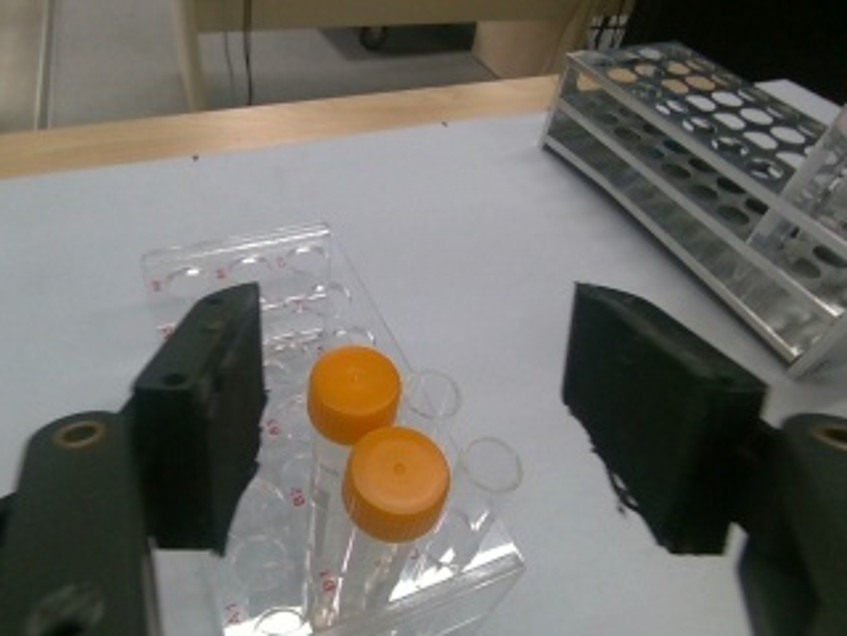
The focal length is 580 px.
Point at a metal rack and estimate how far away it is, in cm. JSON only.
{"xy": [686, 139], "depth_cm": 32.8}
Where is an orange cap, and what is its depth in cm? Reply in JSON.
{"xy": [398, 473], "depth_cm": 11.3}
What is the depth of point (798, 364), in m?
0.294
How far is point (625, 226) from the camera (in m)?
0.383
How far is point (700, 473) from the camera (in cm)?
7.6
